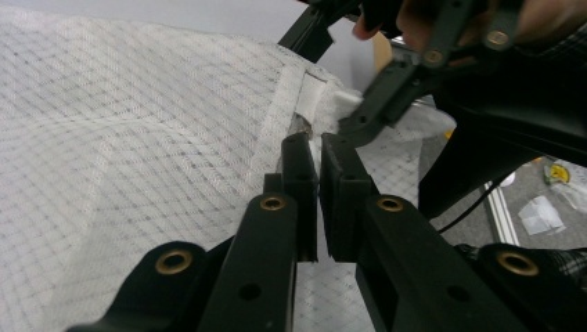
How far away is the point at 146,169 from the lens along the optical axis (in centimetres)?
15.4

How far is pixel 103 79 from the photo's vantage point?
16.4cm

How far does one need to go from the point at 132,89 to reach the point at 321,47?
0.116 meters

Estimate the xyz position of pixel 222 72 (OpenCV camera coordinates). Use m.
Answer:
(-0.036, -0.047, 0.151)

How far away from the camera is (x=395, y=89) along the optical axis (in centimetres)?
14.4

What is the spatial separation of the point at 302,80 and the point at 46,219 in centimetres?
13.9

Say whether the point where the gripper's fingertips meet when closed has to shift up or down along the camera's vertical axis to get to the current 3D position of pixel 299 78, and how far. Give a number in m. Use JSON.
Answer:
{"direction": "up", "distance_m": 0.046}

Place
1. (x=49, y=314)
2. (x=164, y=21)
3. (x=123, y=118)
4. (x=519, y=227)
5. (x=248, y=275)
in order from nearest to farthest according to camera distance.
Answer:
(x=248, y=275) → (x=49, y=314) → (x=123, y=118) → (x=164, y=21) → (x=519, y=227)

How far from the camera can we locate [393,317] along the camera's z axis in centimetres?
6.3

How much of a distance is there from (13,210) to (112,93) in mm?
73

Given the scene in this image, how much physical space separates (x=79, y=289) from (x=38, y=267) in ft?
0.066

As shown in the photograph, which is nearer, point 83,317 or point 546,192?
point 83,317

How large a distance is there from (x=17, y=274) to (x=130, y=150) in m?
0.070

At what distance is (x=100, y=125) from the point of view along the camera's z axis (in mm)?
161

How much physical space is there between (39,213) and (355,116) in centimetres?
15.9

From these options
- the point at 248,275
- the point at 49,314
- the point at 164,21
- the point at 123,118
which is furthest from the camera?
the point at 164,21

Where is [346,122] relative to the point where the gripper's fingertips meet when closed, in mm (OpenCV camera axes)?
(17, -25, 43)

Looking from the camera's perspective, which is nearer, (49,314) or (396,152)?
(49,314)

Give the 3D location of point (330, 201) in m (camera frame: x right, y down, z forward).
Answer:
(0.011, 0.010, 0.089)

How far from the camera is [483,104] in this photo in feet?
0.731

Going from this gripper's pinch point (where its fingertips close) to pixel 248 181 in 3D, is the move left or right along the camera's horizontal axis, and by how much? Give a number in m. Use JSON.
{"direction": "left", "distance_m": 0.033}

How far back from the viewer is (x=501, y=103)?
0.221m

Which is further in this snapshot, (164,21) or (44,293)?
(164,21)

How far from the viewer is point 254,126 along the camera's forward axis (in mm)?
151

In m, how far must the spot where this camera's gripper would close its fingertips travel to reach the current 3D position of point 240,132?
0.060

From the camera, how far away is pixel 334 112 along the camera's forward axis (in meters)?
0.155

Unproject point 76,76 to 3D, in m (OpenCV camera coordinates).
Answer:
(-0.119, -0.049, 0.163)
